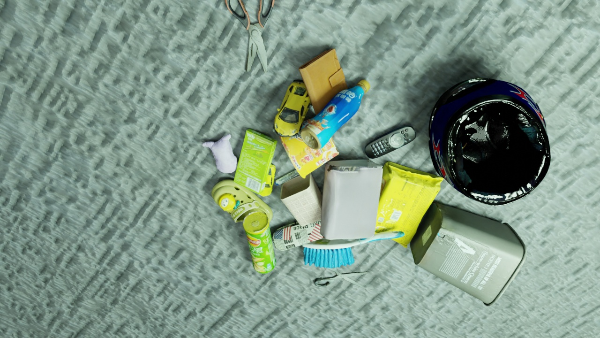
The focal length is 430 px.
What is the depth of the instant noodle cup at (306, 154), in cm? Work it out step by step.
Edges: (289, 159), (331, 137)
Physical span ≈ 11.8 cm
Span in the image = √((331 - 289)² + (159 - 137)²) = 47 px
Depth = focal length · physical span / span in the image = 430 · 11.8 / 47 = 108.0 cm
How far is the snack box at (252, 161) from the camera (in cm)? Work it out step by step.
Edges: (262, 133), (248, 188)
Physical span ≈ 15.0 cm
Span in the image = √((262 - 248)² + (188 - 133)²) = 57 px
Depth = focal length · physical span / span in the image = 430 · 15.0 / 57 = 113.2 cm
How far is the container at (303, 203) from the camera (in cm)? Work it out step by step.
Edges: (300, 177), (300, 225)
Physical span ≈ 13.2 cm
Span in the image = 225 - 177 = 48 px
Depth = focal length · physical span / span in the image = 430 · 13.2 / 48 = 118.2 cm
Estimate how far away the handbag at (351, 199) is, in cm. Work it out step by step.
Edges: (351, 160), (351, 239)
Physical span ≈ 20.6 cm
Span in the image = 239 - 160 = 79 px
Depth = focal length · physical span / span in the image = 430 · 20.6 / 79 = 112.1 cm
